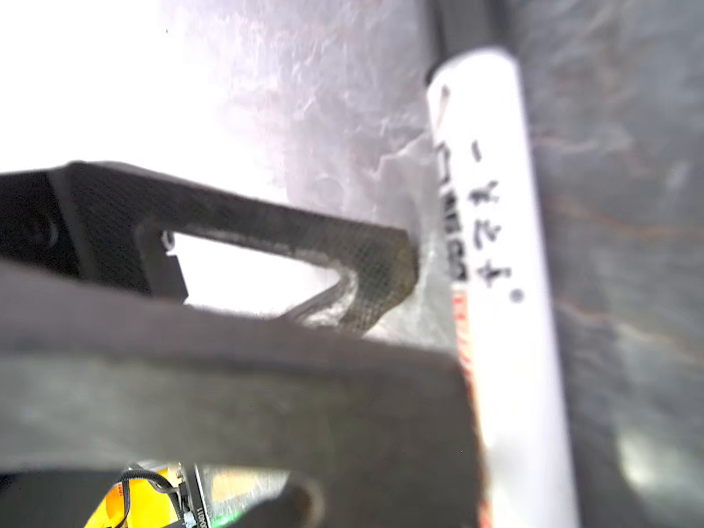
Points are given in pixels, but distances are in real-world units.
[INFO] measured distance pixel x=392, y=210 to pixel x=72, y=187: 0.072 m
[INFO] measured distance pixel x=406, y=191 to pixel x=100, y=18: 0.462 m
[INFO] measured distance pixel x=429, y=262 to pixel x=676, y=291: 0.043 m
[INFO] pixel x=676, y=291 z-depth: 0.047 m
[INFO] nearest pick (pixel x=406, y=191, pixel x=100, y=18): Pixel x=406, y=191
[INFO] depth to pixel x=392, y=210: 0.093 m
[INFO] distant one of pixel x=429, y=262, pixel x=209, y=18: Pixel x=209, y=18
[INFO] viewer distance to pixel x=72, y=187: 0.086 m
